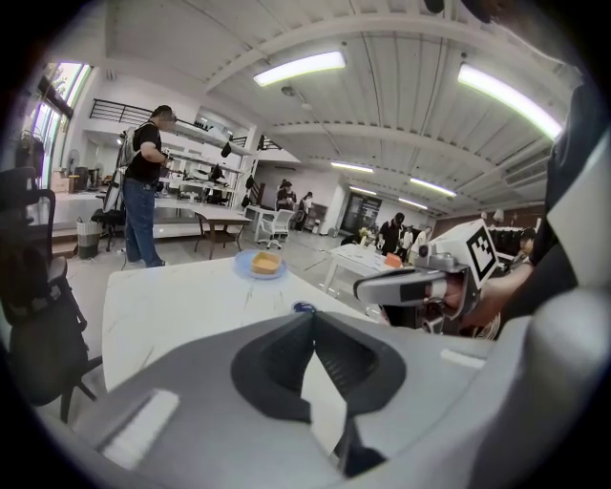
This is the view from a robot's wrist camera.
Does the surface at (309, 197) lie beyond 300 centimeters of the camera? Yep
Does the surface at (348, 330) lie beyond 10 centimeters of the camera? Nope
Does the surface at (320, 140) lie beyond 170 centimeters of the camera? Yep
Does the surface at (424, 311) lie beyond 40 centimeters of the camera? Nope
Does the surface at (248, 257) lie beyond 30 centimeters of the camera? Yep
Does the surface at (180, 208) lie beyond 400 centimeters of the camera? Nope
